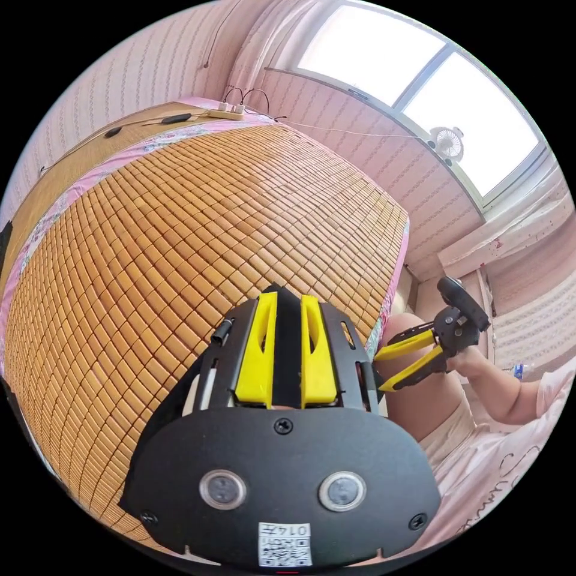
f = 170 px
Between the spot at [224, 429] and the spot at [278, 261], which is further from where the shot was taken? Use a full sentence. Between the spot at [224, 429] and the spot at [278, 261], the one that lies farther from the camera is the spot at [278, 261].
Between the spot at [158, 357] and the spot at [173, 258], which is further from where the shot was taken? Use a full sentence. Between the spot at [158, 357] and the spot at [173, 258], the one that lies farther from the camera is the spot at [173, 258].
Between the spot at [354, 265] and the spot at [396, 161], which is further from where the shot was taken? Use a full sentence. Between the spot at [354, 265] and the spot at [396, 161], the one that lies farther from the camera is the spot at [396, 161].
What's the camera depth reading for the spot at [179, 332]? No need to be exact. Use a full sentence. The scene depth at the spot at [179, 332] is 22 cm.
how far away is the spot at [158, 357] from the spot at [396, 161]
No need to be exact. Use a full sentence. The spot at [396, 161] and the spot at [158, 357] sit about 153 cm from each other.
